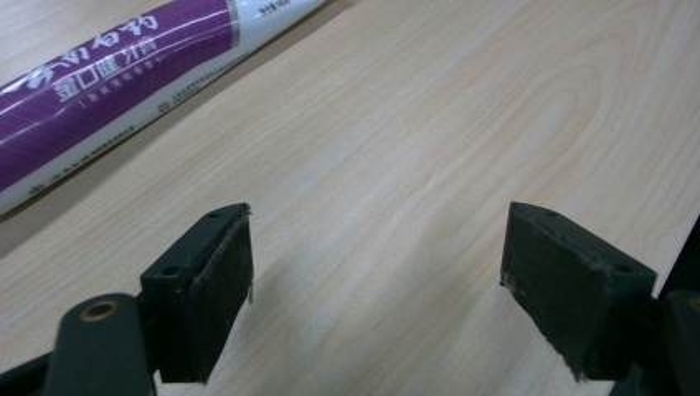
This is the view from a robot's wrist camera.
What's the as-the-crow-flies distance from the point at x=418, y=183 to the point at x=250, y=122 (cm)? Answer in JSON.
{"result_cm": 7.2}
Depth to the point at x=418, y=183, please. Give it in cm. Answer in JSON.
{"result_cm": 13.6}
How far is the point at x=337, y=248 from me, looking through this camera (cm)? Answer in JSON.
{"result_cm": 12.2}
